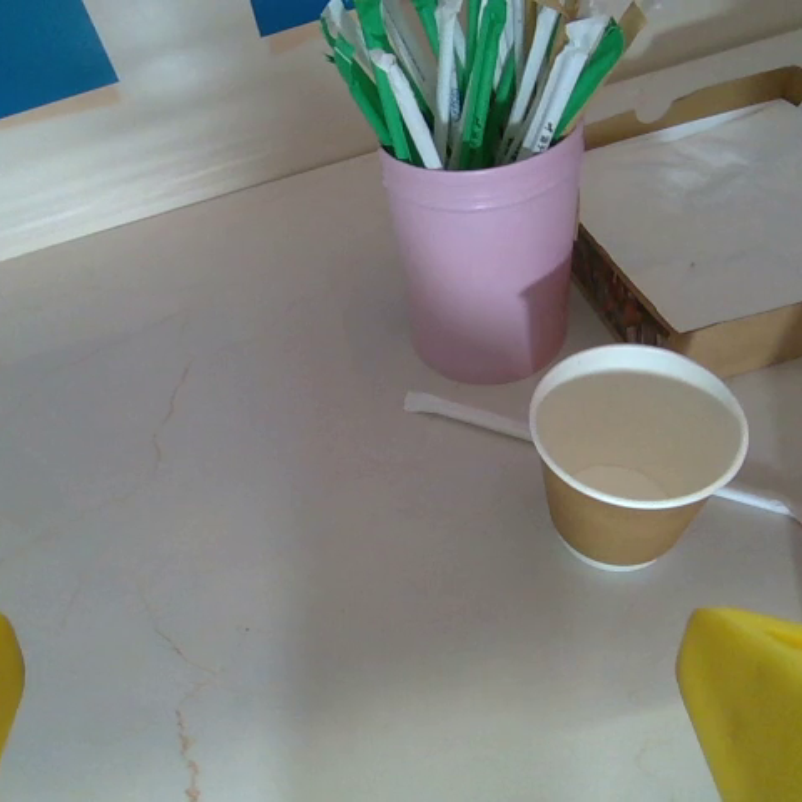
Give me the range from the camera to the takeout coffee cup at (637, 455). Reply in plain English. -> Measured from the camera, the takeout coffee cup at (637, 455) is 35.5 centimeters away.
How big is the gap between the gripper tips and the wrapped straw at (470, 415)? Reply in plain English. -> The wrapped straw at (470, 415) is located 32.9 centimeters from the end effector's fingertips.
is the gripper right of the takeout coffee cup at (637, 455)
Answer yes or no. -> No
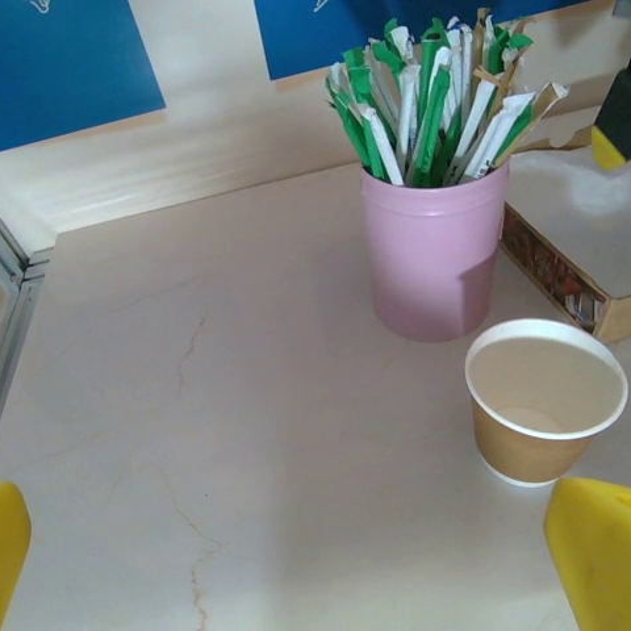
Give me the range from the camera to the cup. Reply in plain English. -> Measured from the camera, the cup is 37.2 centimeters away.
is the gripper right of the cup
Answer yes or no. -> No
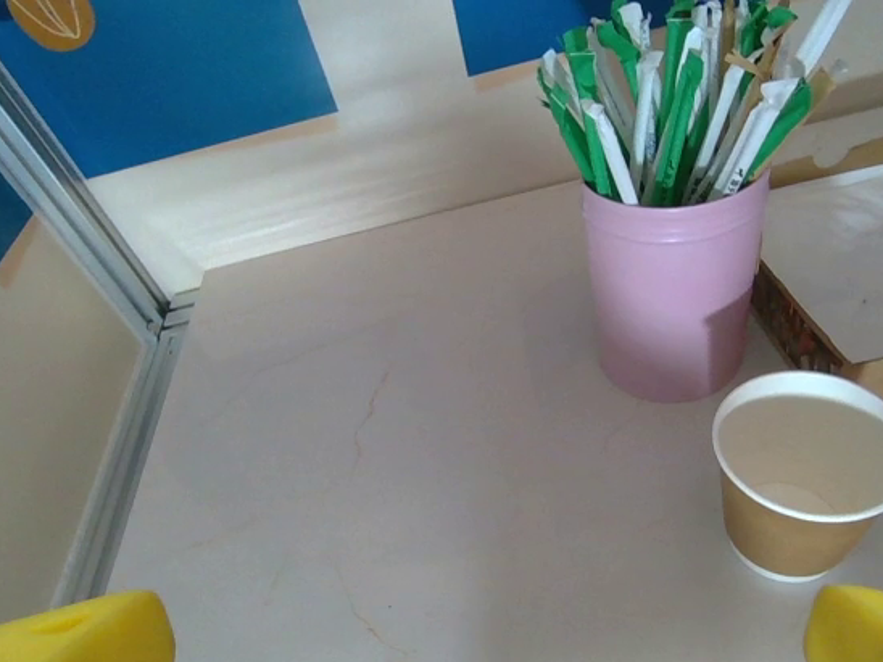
Give me the range from the camera to the cup. Reply in plain English. -> Measured from the camera, the cup is 36.7 centimeters away.
is the gripper right of the cup
Answer yes or no. -> No
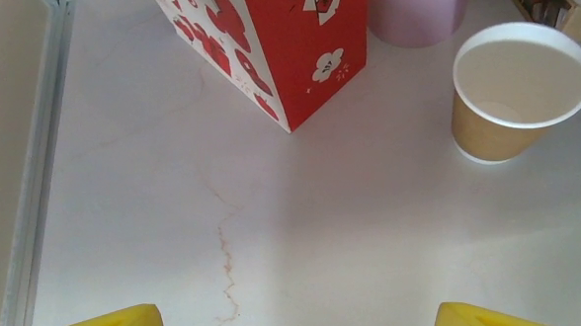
Give me the range from the camera to the red-and-white paper bag at (272, 22). Reply in plain English. -> Measured from the camera, the red-and-white paper bag at (272, 22) is 26.3 centimeters away.
is the gripper right of the red-and-white paper bag at (272, 22)
Answer yes or no. -> Yes
